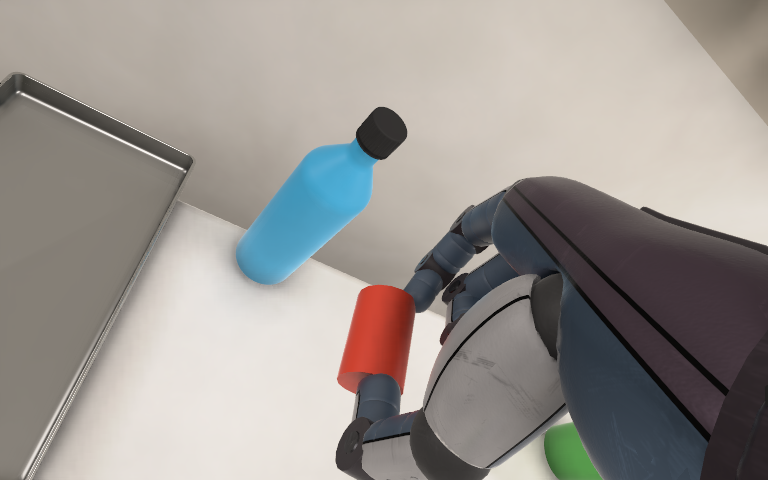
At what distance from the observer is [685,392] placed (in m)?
0.05

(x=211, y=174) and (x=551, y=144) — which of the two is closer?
(x=551, y=144)

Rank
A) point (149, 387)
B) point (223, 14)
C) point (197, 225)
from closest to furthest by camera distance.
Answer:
1. point (149, 387)
2. point (197, 225)
3. point (223, 14)

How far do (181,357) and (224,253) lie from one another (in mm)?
104

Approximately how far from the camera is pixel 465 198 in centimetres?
85.2

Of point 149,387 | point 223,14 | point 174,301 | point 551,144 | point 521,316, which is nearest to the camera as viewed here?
point 521,316

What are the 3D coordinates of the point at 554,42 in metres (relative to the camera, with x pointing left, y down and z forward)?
(-0.235, -0.272, 0.580)

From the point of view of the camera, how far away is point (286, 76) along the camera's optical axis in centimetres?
66.7

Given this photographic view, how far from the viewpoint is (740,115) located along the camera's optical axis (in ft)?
2.10

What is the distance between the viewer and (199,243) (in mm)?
395

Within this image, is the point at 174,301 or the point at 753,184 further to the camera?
the point at 753,184

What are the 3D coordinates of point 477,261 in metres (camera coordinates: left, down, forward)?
(-0.228, 0.052, 1.028)

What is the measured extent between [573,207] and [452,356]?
0.04m

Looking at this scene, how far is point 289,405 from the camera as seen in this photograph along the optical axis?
1.239 feet

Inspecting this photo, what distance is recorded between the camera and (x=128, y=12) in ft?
2.00

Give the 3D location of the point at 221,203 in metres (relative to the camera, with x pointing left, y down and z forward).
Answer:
(0.365, -0.082, 0.947)

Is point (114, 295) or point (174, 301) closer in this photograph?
point (114, 295)

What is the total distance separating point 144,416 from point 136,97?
0.62m

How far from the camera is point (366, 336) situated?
0.14 metres

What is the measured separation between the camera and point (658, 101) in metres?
0.64

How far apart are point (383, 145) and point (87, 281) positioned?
25.3 cm

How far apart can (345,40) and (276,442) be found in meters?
0.53

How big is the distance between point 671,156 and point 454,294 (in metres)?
0.75
